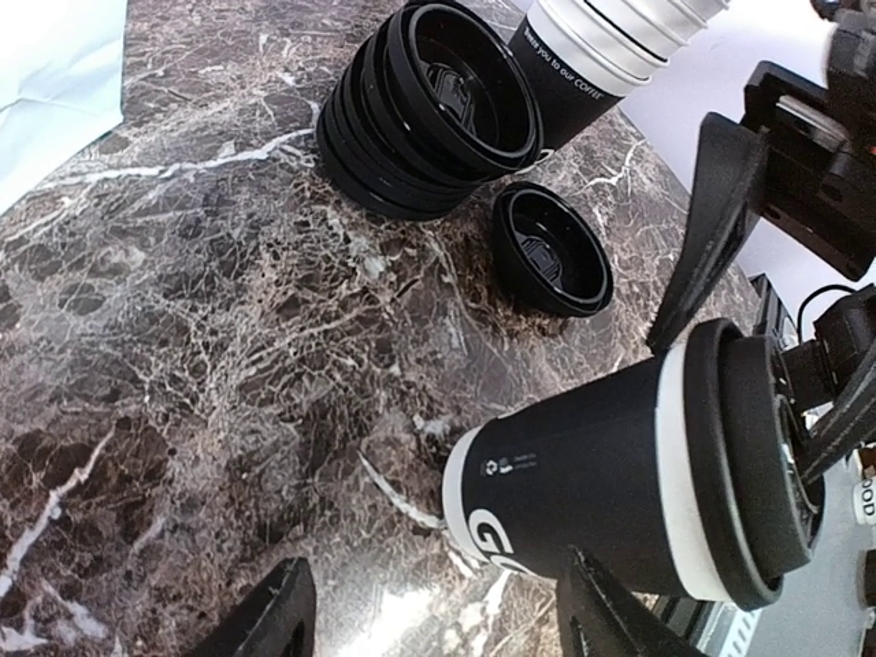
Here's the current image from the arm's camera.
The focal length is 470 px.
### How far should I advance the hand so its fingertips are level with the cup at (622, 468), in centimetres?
About 2.4 cm.

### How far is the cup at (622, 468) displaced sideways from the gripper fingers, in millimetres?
Right: 48 mm.

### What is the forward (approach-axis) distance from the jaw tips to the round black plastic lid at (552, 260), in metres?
About 0.206 m.

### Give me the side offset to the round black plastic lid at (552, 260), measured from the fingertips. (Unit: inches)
Right: 2.8 in.

